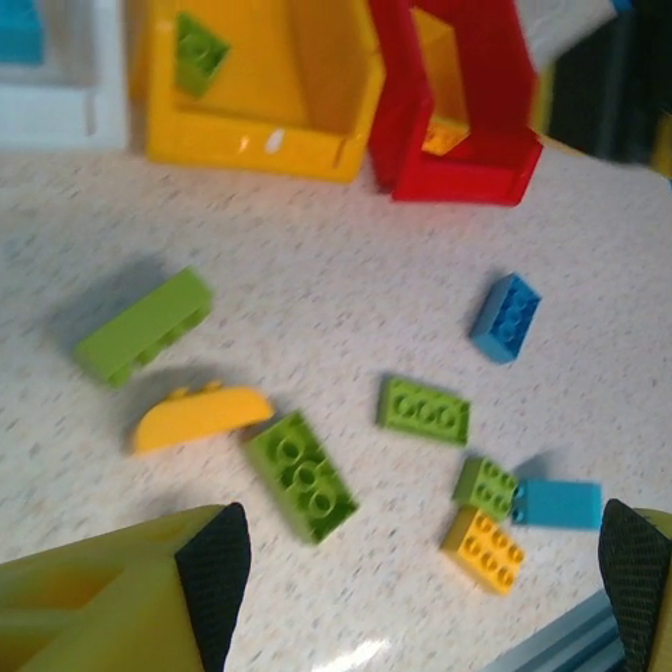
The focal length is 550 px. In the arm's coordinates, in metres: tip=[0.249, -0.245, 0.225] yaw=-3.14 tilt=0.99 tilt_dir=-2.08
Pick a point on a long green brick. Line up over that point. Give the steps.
Long green brick: at (177, 307)
Going straight down, the gripper lands at: (159, 529)
Gap right in the picture ≈ -0.015 m (measured in the arm's xy plane; from this camera angle, the point appears right of the landing spot)
Gap up in the picture ≈ 0.099 m
Picture right, in the arm's axes = (cos(yaw), sin(yaw)) = (cos(-3.14), sin(-3.14)) = (-1.000, -0.002)
Picture up, in the arm's axes = (-sin(yaw), cos(yaw)) = (0.002, -1.000)
Move = gap right × picture right + gap up × picture up = -0.015 × (-1.000, -0.002) + 0.099 × (0.002, -1.000) = (0.015, -0.099) m
New position = tip + move = (0.249, -0.245) + (0.015, -0.099) = (0.264, -0.344) m
Length of the move = √(0.015² + (-0.099)²) = 0.100 m
Lined up to begin with (within 0.02 m)? 0.100 ≥ 0.02, so no
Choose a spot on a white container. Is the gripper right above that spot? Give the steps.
White container: at (65, 104)
Going straight down, the gripper lands at: (159, 529)
Gap right in the picture ≈ -0.078 m
Gap up in the picture ≈ 0.178 m
Picture right, in the arm's axes = (cos(yaw), sin(yaw)) = (cos(-3.14), sin(-3.14)) = (-1.000, -0.002)
Picture up, in the arm's axes = (-sin(yaw), cos(yaw)) = (0.002, -1.000)
Move = gap right × picture right + gap up × picture up = -0.078 × (-1.000, -0.002) + 0.178 × (0.002, -1.000) = (0.078, -0.178) m
New position = tip + move = (0.249, -0.245) + (0.078, -0.178) = (0.327, -0.423) m
Length of the move = √(0.078² + (-0.178)²) = 0.194 m
Lined up (within 0.02 m)? 0.194 ≥ 0.02, so no
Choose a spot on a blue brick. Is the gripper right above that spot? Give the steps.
Blue brick: at (500, 328)
Going straight down, the gripper lands at: (159, 529)
Gap right in the picture ≈ 0.201 m
Gap up in the picture ≈ 0.139 m
Picture right, in the arm's axes = (cos(yaw), sin(yaw)) = (cos(-3.14), sin(-3.14)) = (-1.000, -0.002)
Picture up, in the arm's axes = (-sin(yaw), cos(yaw)) = (0.002, -1.000)
Move = gap right × picture right + gap up × picture up = 0.201 × (-1.000, -0.002) + 0.139 × (0.002, -1.000) = (-0.201, -0.139) m
New position = tip + move = (0.249, -0.245) + (-0.201, -0.139) = (0.048, -0.384) m
Length of the move = √((-0.201)² + (-0.139)²) = 0.244 m
Lined up (within 0.02 m)? 0.244 ≥ 0.02, so no
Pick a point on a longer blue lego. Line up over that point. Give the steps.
Longer blue lego: at (6, 27)
Going straight down, the gripper lands at: (159, 529)
Gap right in the picture ≈ -0.107 m
Gap up in the picture ≈ 0.216 m
Picture right, in the arm's axes = (cos(yaw), sin(yaw)) = (cos(-3.14), sin(-3.14)) = (-1.000, -0.002)
Picture up, in the arm's axes = (-sin(yaw), cos(yaw)) = (0.002, -1.000)
Move = gap right × picture right + gap up × picture up = -0.107 × (-1.000, -0.002) + 0.216 × (0.002, -1.000) = (0.107, -0.216) m
New position = tip + move = (0.249, -0.245) + (0.107, -0.216) = (0.356, -0.461) m
Length of the move = √(0.107² + (-0.216)²) = 0.241 m
Lined up to begin with (within 0.02 m)? 0.241 ≥ 0.02, so no
